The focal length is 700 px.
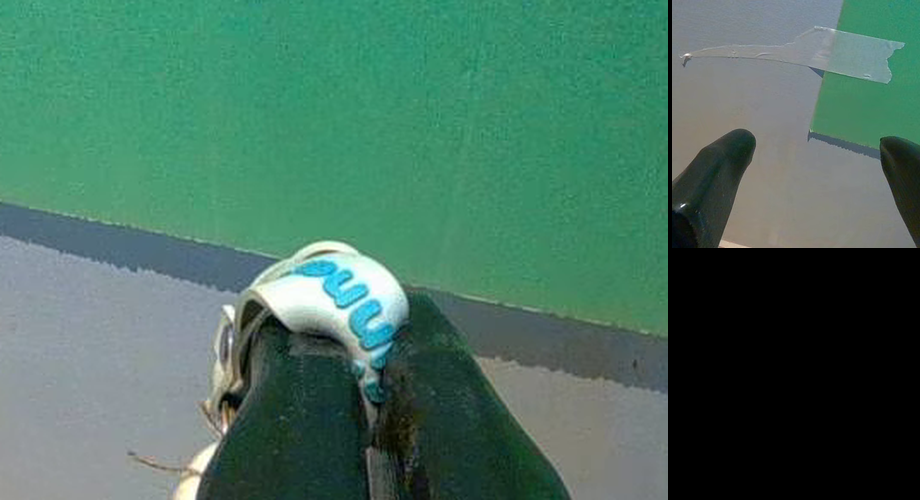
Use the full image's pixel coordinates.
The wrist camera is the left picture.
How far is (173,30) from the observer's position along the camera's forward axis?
219 mm

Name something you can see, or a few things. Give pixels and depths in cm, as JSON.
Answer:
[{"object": "keys", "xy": [331, 292], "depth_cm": 8.2}]

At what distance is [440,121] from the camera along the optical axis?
0.694ft

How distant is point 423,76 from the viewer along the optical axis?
0.205 metres

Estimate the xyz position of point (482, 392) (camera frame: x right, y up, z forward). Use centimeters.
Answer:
(1.5, -1.5, 7.2)

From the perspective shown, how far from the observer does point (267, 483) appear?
0.061 metres

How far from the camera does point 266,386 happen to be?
2.88 inches

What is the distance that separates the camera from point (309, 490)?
2.40 inches

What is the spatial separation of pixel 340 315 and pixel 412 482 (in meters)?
0.023

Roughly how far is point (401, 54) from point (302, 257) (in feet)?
0.418

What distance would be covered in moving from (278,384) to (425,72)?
0.493ft

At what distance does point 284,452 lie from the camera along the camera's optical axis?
64 mm

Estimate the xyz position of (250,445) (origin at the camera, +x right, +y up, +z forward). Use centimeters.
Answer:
(-0.8, -1.9, 6.6)

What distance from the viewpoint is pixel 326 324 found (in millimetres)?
81
